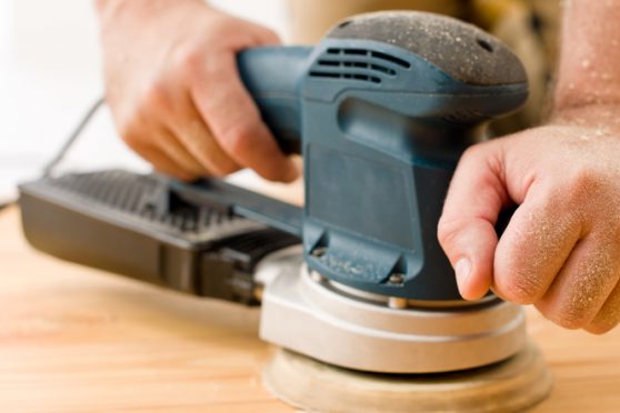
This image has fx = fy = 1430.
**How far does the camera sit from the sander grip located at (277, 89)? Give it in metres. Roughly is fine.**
0.67

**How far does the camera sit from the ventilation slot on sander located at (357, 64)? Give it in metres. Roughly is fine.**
0.61

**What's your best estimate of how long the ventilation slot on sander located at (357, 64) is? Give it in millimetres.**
40

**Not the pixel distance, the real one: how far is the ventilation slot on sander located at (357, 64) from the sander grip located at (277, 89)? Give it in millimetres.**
70

